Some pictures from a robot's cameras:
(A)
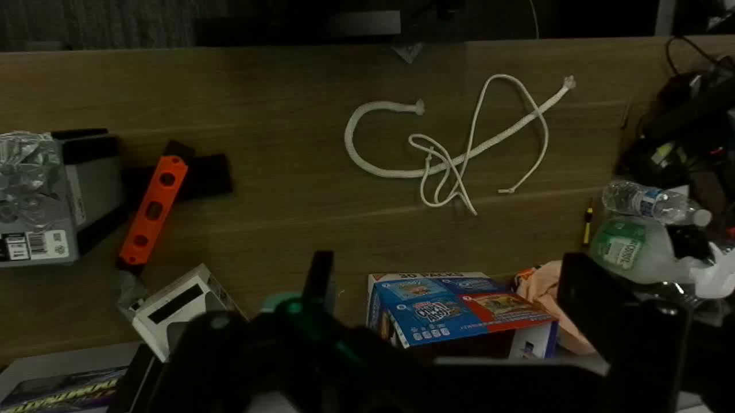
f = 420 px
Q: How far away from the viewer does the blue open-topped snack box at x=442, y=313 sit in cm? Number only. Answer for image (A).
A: 64.7
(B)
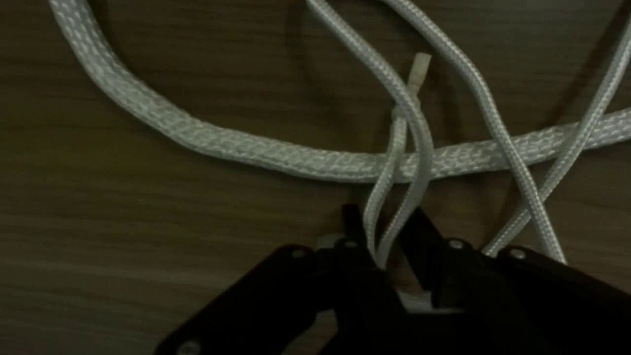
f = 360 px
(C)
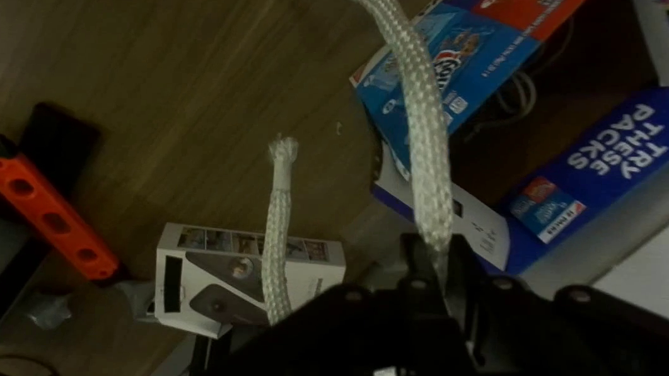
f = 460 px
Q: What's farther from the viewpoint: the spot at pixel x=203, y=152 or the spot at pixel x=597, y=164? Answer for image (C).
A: spot at pixel x=203, y=152
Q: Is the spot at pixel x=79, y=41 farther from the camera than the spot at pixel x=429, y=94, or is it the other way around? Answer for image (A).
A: spot at pixel x=79, y=41
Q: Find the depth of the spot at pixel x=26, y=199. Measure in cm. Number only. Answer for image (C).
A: 52.2
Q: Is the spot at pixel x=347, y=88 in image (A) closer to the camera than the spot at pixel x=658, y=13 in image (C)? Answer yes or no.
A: No.
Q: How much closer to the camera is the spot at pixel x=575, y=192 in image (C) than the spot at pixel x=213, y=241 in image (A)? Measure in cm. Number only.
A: 32.8
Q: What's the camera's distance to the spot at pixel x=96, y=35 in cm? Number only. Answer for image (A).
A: 119.3
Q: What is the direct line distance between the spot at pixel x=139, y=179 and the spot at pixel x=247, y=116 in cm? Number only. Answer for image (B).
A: 6.2
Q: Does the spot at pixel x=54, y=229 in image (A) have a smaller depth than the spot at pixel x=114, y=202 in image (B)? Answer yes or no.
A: No.
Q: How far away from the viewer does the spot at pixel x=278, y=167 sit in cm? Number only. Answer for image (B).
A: 16.6
